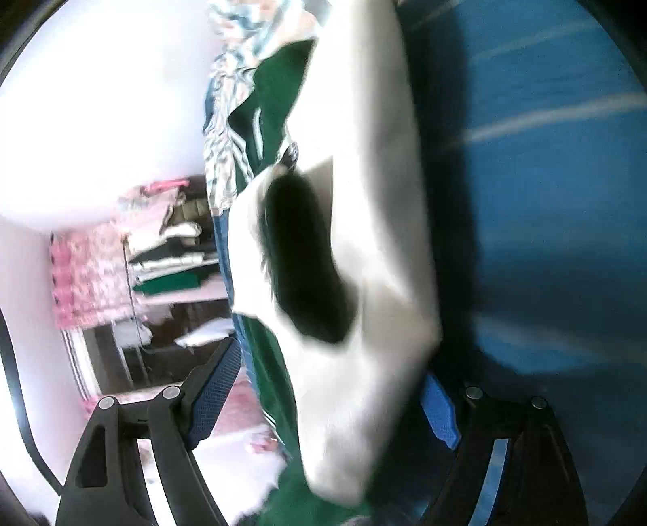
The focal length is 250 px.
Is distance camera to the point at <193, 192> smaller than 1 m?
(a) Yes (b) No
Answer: b
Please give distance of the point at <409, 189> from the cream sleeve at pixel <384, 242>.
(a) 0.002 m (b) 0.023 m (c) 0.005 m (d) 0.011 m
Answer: b
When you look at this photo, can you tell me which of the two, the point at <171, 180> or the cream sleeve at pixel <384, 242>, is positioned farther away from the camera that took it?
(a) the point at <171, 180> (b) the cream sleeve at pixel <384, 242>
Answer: a
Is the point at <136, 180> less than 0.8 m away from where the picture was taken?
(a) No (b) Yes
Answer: a
